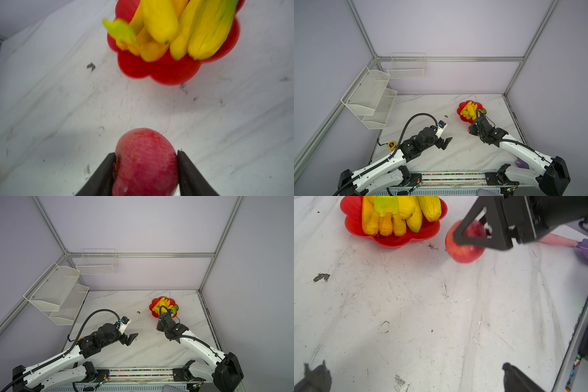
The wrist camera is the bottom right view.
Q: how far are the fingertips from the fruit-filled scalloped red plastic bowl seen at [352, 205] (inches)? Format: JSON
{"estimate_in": 16.7}
